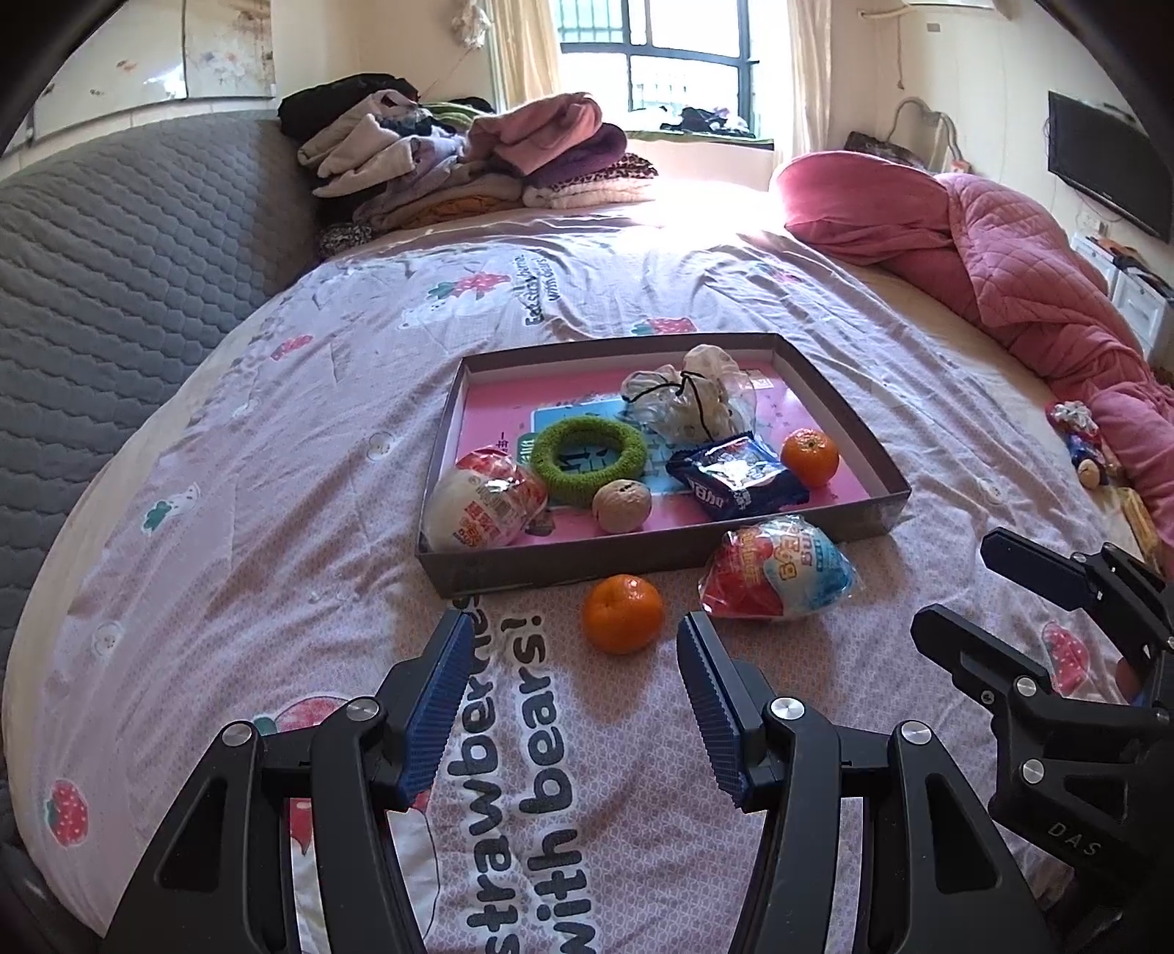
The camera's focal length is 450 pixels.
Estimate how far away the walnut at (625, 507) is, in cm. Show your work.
True span ~ 3.4 cm
Opposite edges: (591, 507), (652, 507)
Apparent span = 652 - 591 = 61 px
Distance from the camera = focal length * true span / apparent span = 450 * 3.4 / 61 = 25.1 cm
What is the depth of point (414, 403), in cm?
37.0
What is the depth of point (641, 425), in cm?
33.4
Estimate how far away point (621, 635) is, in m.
0.201
